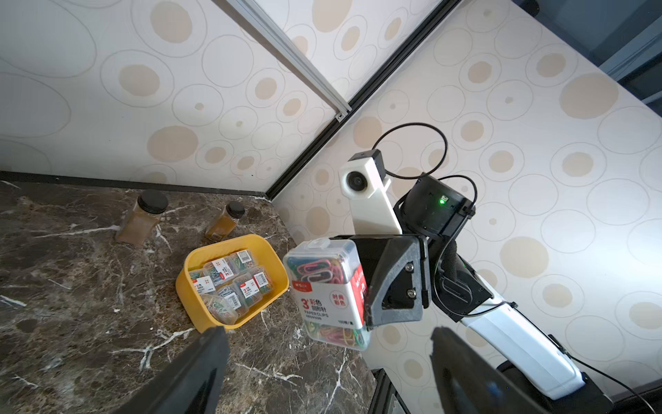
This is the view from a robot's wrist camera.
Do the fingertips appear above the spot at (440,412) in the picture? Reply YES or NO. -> YES.
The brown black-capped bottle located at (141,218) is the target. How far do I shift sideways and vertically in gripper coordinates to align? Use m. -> left: 0.323, then down: 0.109
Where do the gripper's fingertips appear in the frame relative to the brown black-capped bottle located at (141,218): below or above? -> Below.
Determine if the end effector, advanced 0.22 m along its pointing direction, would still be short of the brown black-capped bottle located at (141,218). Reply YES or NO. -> YES.
